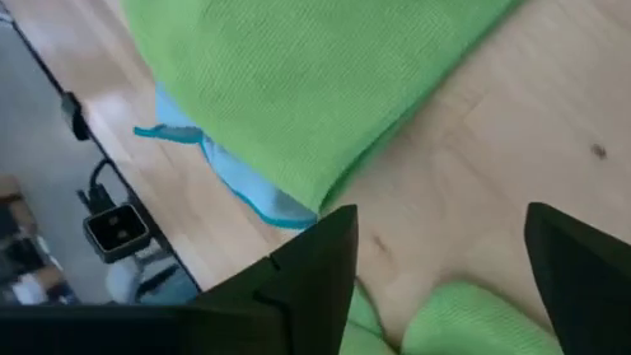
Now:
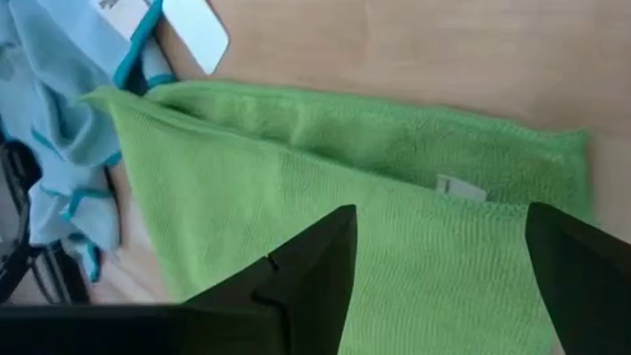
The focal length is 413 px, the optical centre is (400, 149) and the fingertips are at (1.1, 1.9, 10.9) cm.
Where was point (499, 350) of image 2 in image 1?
[427, 21]
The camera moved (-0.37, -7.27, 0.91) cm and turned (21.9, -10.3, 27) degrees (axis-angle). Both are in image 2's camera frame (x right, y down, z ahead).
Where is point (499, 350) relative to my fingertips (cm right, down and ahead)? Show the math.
In image 1: (427, 21)
Lens distortion: small
Without the rotation = (427, 21) rotated by (-21.9, 10.3, -27) degrees = (475, 161)
Disparity in y = 161 - 350 = -189 px
Pixels from centre = 161 - 149 = 12 px
Depth = (focal length * move down - pixels from centre * move ahead) / disparity = (413 * (-7.27) - 12 * 0.91) / (-189) = (-3002.51 - 10.92) / (-189) = -3013.43 / (-189) = 15.9 cm
Right of the camera = (x - centre x) * depth / focal length = (499 - 400) * 15.9 / 413 = 3.8 cm
Down from the camera = (y - centre y) * depth / focal length = (350 - 149) * 15.9 / 413 = 7.7 cm
Offset = (right, down, depth) - fingertips = (3.8, 7.7, 15.9) - (1.1, 1.9, 10.9) = (2.7, 5.8, 5.0) cm
If I closed now, would that point be between the fingertips? no
